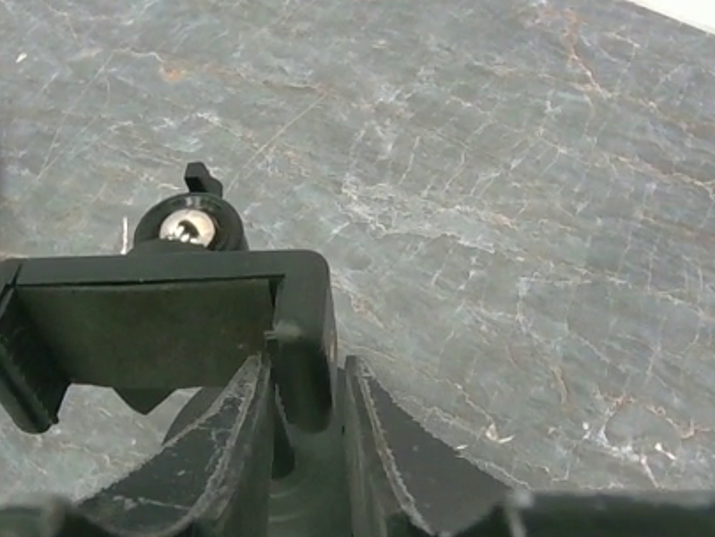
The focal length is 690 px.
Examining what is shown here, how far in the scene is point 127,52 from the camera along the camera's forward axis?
50.5 cm

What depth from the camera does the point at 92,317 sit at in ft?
0.469

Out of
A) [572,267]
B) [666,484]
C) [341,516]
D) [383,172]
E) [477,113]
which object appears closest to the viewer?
[341,516]

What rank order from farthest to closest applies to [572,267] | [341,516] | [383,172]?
[383,172]
[572,267]
[341,516]

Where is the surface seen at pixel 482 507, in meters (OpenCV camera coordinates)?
(0.013, 0.026, 0.074)

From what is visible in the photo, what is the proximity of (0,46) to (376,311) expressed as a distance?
1.248 feet

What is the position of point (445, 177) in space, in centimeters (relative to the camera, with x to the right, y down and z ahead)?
(5.2, -5.4, 41.3)

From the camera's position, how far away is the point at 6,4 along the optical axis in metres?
0.555

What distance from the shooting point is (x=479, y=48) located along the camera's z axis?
0.484m

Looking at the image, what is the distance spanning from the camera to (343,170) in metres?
0.420

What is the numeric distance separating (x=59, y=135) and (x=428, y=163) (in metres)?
0.246

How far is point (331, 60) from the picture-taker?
485 mm

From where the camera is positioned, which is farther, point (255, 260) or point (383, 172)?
point (383, 172)

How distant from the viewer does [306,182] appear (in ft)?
1.364

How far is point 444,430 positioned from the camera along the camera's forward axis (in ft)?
1.047

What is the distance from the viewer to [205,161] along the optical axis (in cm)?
43.1

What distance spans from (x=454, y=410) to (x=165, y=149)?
25.0cm

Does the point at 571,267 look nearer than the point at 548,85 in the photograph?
Yes

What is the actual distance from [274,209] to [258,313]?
0.885ft

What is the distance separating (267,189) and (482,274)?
0.138 metres

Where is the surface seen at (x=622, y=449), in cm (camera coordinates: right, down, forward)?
(11.7, 8.0, 31.0)

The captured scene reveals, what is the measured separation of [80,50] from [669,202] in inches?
16.54

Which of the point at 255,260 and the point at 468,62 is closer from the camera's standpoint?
the point at 255,260
